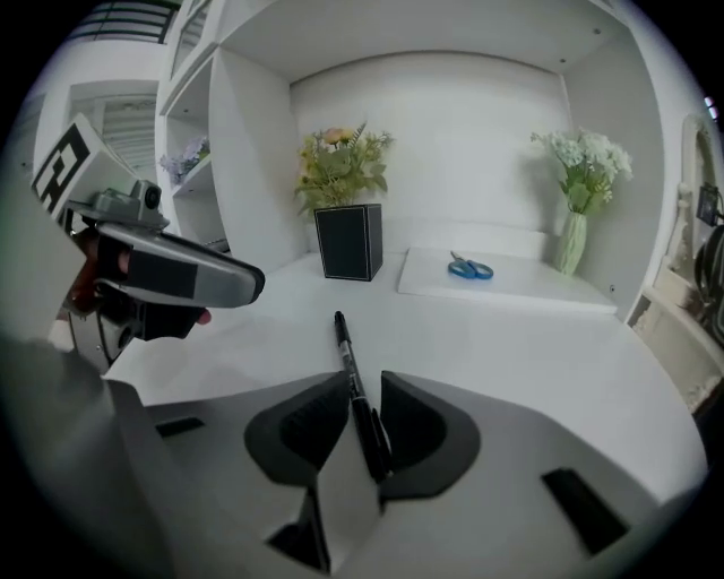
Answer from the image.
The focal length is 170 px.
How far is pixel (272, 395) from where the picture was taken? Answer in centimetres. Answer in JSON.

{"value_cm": 6.2}

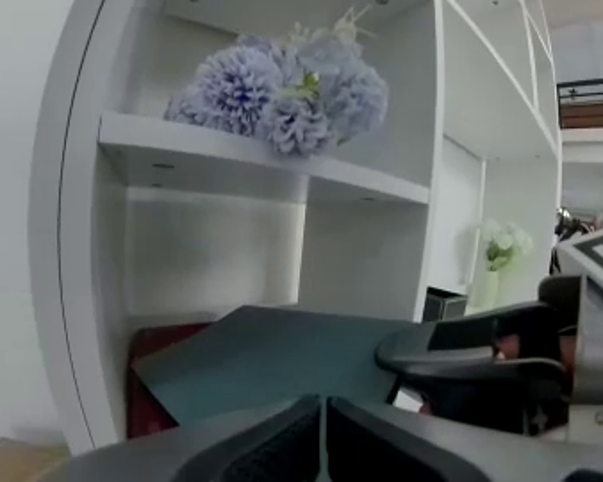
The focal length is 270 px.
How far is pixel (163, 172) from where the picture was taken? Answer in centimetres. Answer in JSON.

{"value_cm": 19.6}

